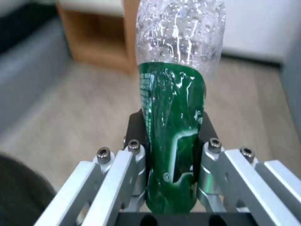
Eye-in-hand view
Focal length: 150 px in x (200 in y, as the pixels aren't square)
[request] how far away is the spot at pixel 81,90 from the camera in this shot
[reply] Close to 81.5 cm.
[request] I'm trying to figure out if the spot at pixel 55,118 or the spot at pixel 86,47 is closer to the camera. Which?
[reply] Should be the spot at pixel 55,118.
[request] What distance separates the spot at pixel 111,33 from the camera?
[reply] Somewhere near 104.2 cm.
